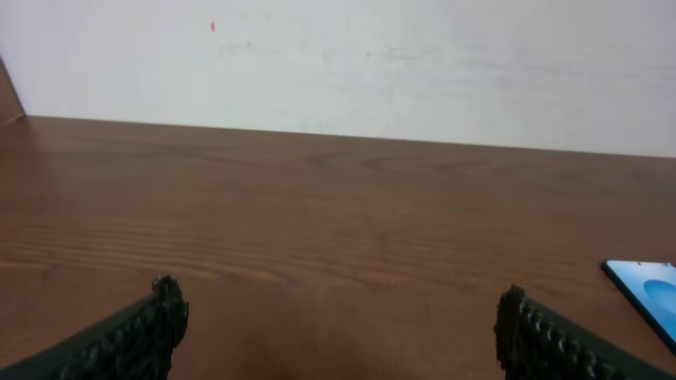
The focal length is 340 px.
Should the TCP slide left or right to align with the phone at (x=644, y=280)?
I'm going with right.
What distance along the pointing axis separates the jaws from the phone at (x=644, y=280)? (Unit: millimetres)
Something like 197 mm.
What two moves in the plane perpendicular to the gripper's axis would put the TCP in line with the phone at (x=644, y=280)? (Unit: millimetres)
Move the gripper 306 mm right and 159 mm down.
